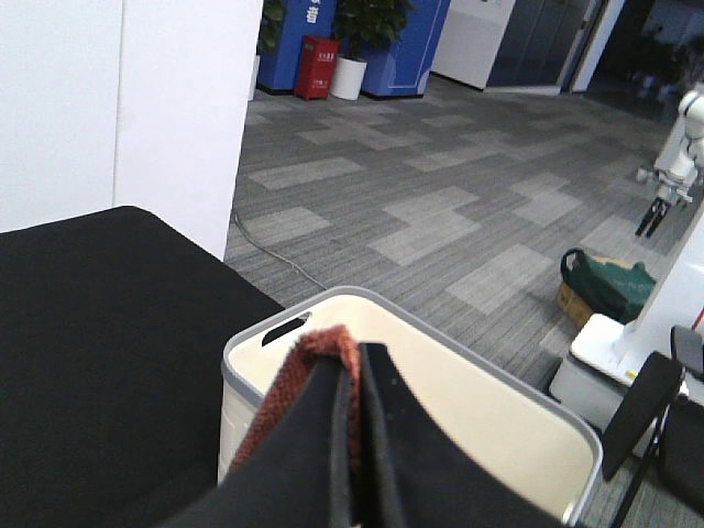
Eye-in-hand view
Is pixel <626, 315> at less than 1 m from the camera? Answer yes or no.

No.

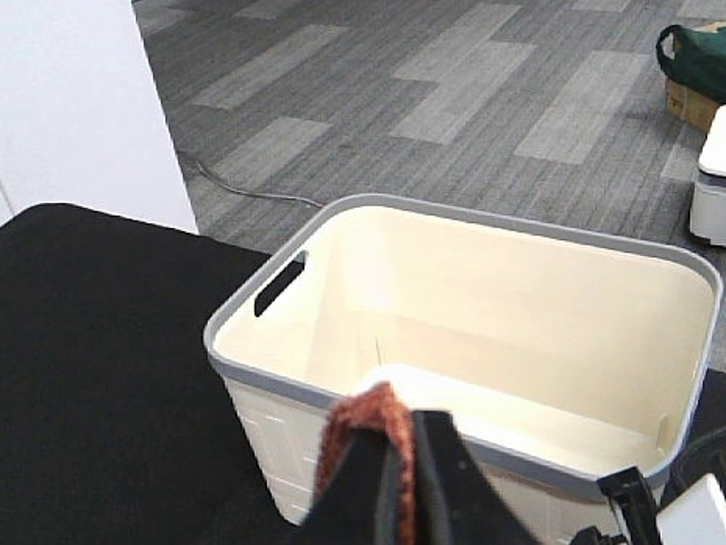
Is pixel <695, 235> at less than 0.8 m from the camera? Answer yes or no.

No.

